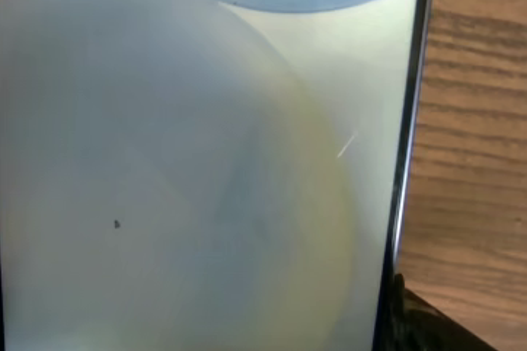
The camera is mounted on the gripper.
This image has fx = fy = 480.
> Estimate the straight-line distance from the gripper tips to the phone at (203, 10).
5.8 cm
